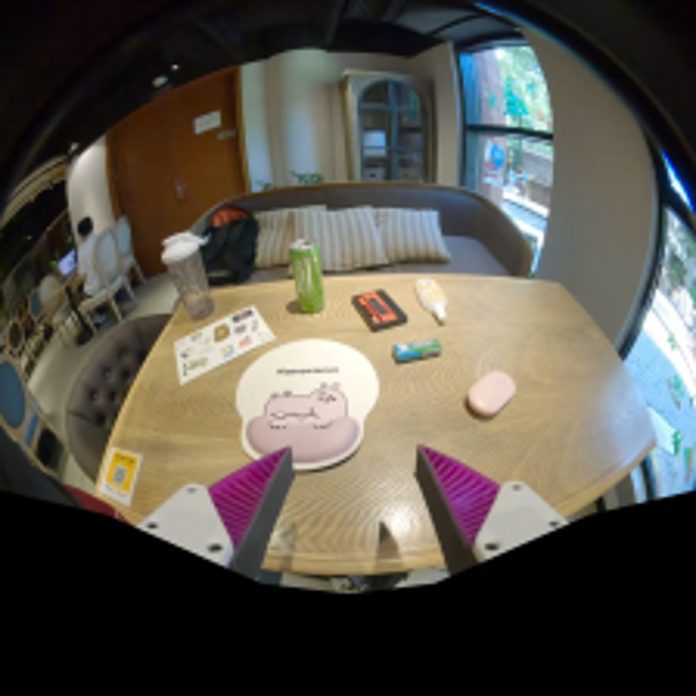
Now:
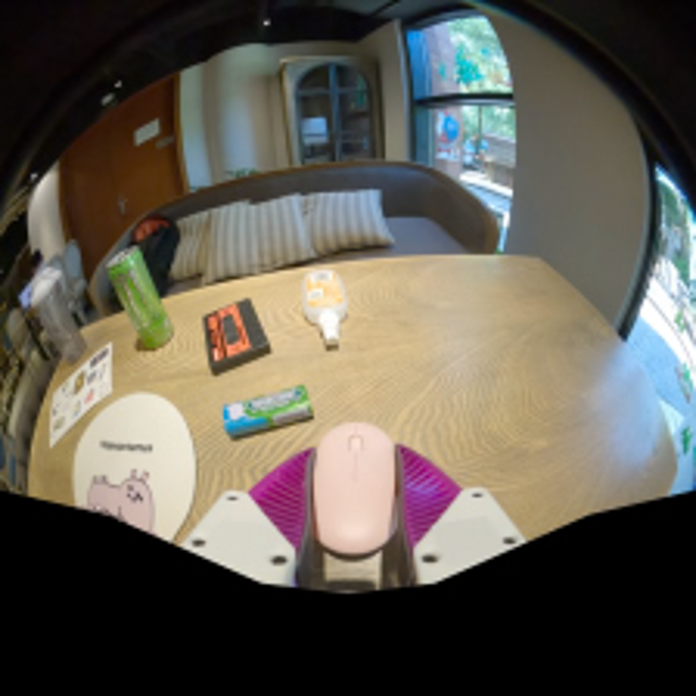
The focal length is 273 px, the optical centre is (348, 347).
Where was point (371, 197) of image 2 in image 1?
[432, 217]
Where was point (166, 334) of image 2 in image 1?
[322, 304]
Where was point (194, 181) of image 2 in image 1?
[256, 178]
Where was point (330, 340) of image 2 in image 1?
[442, 319]
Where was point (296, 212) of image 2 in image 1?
[371, 223]
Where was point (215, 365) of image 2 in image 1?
[374, 326]
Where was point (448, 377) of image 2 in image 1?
[502, 344]
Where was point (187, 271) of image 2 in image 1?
[271, 261]
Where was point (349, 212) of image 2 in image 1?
[415, 229]
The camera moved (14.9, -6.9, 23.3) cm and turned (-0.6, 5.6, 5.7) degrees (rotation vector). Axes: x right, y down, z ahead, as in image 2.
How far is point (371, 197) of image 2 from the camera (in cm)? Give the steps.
In image 1: (432, 217)
Lens distortion: too large to triangulate
Depth by eye ≈ 110.2 cm
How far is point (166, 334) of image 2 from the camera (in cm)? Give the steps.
In image 1: (322, 304)
Lens distortion: too large to triangulate
Depth by eye ≈ 33.5 cm
